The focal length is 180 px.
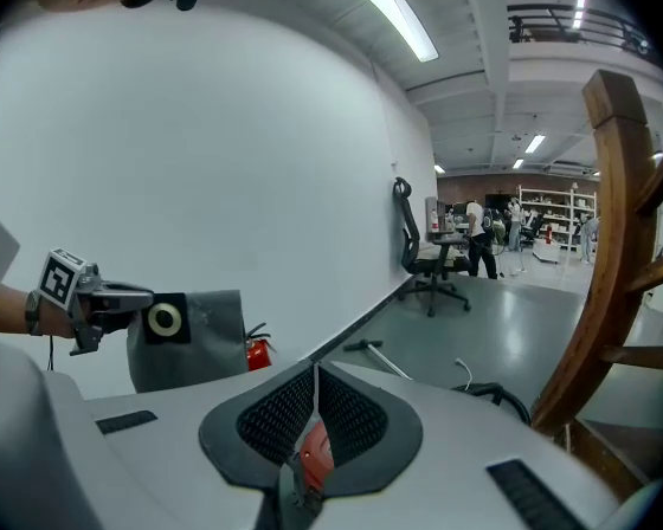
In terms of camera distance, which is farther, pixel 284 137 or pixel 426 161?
pixel 426 161

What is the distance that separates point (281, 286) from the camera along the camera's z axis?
32.18 inches

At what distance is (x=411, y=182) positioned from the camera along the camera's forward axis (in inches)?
74.53

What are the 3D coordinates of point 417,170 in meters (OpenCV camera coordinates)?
(1.097, -1.194, 2.034)

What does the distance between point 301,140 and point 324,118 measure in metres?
0.271

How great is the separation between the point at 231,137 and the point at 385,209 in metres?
1.235

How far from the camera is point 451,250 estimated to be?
130.4 cm

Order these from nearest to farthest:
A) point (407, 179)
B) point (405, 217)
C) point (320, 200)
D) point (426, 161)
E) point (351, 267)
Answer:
point (320, 200) < point (351, 267) < point (405, 217) < point (407, 179) < point (426, 161)

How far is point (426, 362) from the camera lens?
3.022 ft

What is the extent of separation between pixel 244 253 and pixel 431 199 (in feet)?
8.416

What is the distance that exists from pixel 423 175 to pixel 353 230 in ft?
6.095

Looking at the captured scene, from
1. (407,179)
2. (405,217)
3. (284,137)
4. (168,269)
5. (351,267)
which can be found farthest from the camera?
(407,179)

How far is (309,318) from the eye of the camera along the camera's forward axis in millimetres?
967

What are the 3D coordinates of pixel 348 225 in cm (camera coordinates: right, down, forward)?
(11.1, -25.5, 113.4)

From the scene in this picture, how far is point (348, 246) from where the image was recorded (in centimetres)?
115.2

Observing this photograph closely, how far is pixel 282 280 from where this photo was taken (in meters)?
0.820

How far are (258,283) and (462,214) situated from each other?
5.312 m

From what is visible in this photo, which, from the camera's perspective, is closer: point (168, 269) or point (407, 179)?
point (168, 269)

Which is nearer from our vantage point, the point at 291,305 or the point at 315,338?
the point at 291,305

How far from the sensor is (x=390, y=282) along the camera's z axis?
5.432ft

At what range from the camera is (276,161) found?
72.2 cm

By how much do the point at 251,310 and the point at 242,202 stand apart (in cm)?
45.5

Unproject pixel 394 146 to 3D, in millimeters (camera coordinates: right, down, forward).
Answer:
(633, -1167, 1545)
